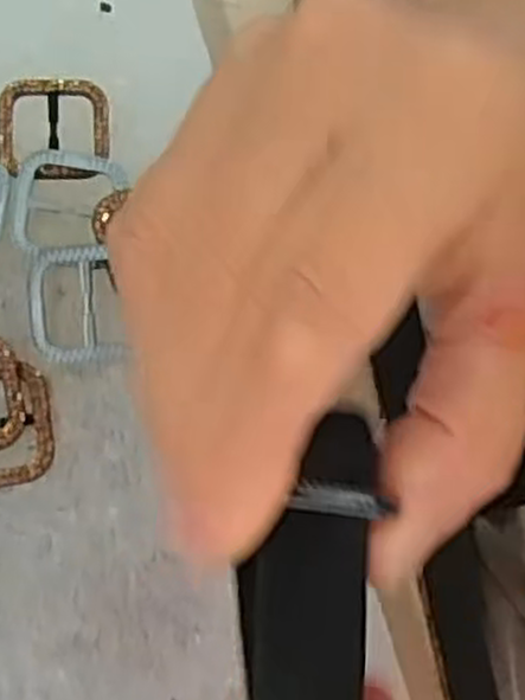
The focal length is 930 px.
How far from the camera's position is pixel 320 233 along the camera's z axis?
0.425 feet

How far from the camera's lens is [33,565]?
20.8 centimetres

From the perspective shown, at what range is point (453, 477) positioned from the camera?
0.154 m

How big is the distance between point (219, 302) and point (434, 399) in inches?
1.72

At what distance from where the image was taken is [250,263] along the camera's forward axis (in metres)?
0.134

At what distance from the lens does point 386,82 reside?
0.133m

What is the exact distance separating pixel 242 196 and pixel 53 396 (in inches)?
3.82

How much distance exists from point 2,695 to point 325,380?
118 millimetres

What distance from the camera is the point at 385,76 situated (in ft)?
0.437

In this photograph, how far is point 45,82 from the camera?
232 mm

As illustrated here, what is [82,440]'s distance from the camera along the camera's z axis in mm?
216

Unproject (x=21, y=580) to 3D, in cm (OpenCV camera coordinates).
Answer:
(-5.4, 5.1, 20.7)

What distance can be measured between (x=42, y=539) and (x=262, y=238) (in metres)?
0.108

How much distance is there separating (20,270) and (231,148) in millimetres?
96

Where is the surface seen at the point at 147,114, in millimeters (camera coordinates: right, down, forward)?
(-30, -61, 235)

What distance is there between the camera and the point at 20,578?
0.207 m

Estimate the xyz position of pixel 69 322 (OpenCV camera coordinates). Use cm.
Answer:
(-4.7, -0.7, 22.2)
